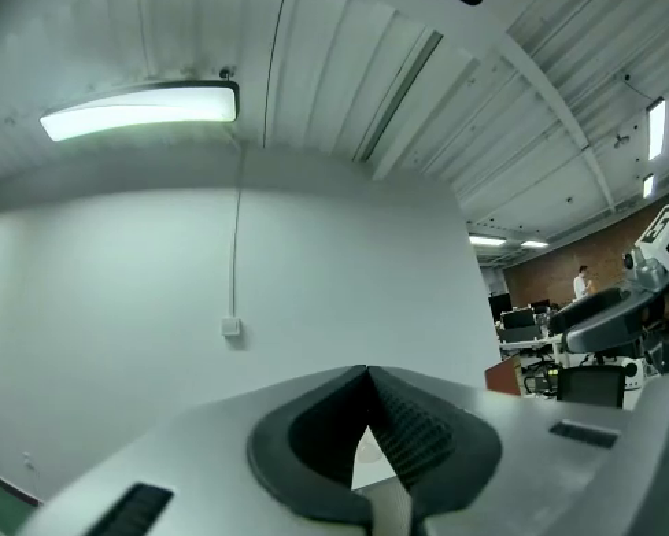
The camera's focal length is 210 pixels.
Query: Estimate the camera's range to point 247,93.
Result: 3.3 ft
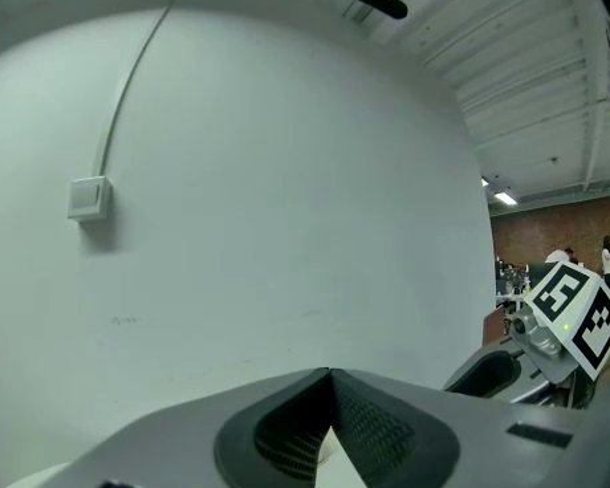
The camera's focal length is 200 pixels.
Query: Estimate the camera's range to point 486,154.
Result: 6.6 ft
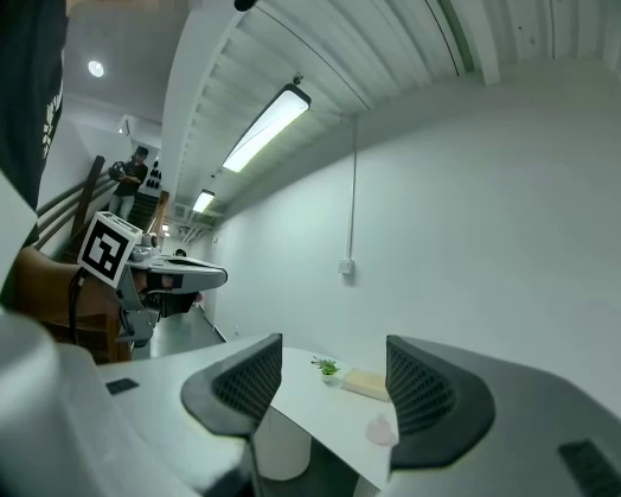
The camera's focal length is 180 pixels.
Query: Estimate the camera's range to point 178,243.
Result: 15.5 ft
